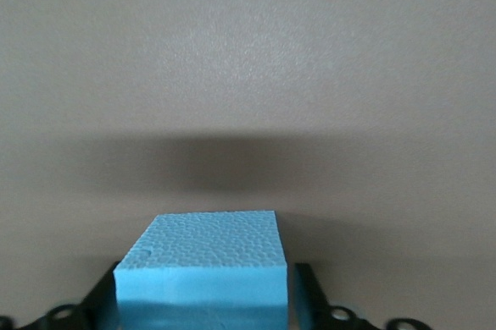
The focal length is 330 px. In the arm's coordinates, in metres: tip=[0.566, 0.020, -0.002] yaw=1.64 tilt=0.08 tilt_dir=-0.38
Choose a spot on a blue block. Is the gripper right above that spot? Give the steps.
Blue block: at (201, 282)
Spot straight below the gripper: (213, 271)
Offset right in the picture ≈ 0.002 m
Offset up in the picture ≈ 0.026 m (measured parallel to the ground, though from here the point appears below the landing spot)
Picture right, in the arm's axes = (cos(yaw), sin(yaw)) = (cos(1.64), sin(1.64)) = (-0.069, 0.998)
Picture up, in the arm's axes = (-sin(yaw), cos(yaw)) = (-0.998, -0.069)
Move = offset right × picture right + offset up × picture up = 0.002 × (-0.069, 0.998) + 0.026 × (-0.998, -0.069) = (-0.026, 0.000) m
Target = tip + move = (0.566, 0.020) + (-0.026, 0.000) = (0.540, 0.020) m
Length of the move = √((-0.026)² + 0.000²) = 0.026 m
Lined up (within 0.02 m)? 0.026 ≥ 0.02, so no
